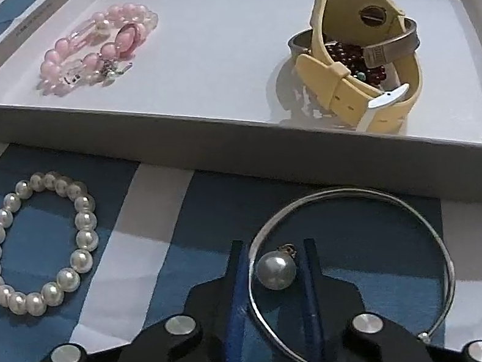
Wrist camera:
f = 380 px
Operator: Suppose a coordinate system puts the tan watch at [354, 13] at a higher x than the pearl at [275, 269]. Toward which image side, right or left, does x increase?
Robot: Right.
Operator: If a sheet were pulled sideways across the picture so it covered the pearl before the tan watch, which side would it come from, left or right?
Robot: Left.
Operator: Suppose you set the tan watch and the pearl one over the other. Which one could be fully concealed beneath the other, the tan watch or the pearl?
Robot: The pearl.
